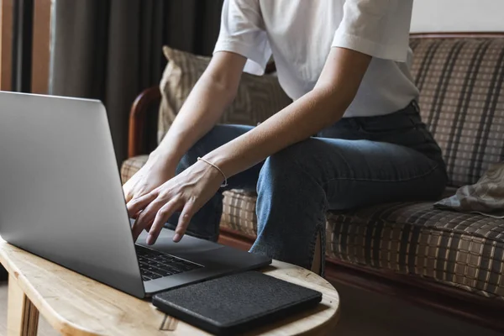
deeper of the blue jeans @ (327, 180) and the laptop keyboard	The blue jeans.
